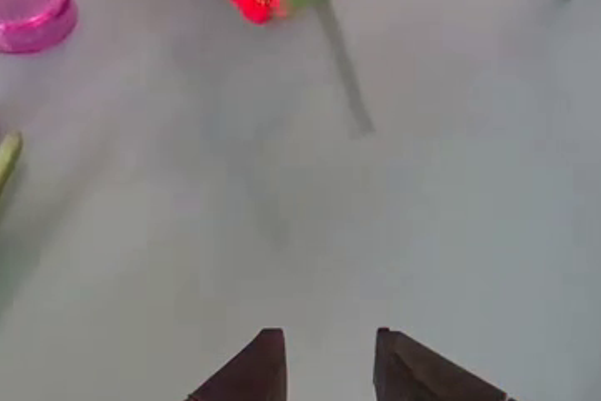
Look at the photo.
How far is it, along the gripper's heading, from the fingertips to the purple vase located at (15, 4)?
225 mm

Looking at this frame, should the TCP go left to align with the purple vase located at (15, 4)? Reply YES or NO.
YES

